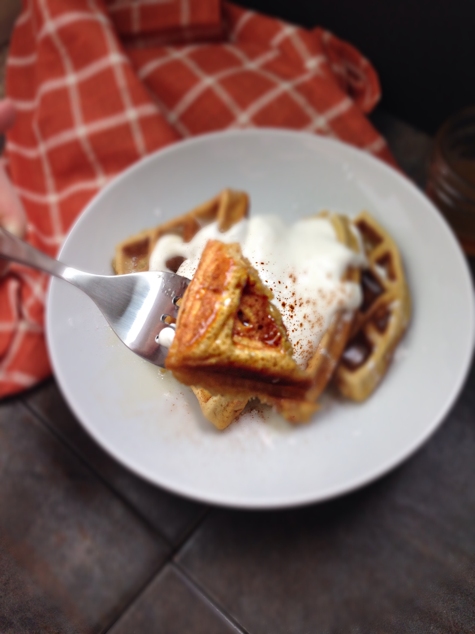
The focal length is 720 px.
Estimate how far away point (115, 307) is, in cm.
28.9
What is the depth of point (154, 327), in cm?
28.3
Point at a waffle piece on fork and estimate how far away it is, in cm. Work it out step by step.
Position in the image: (232, 333)
Endpoints: (204, 248), (264, 397)
Size in pixels = sqrt((264 - 204)^2 + (397 - 248)^2) = 161 px
Physical size ≈ 6.1 cm
Distance = focal length * physical size / size in pixels = 720 * 6.1 / 161 = 27.3 cm
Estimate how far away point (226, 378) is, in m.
0.28
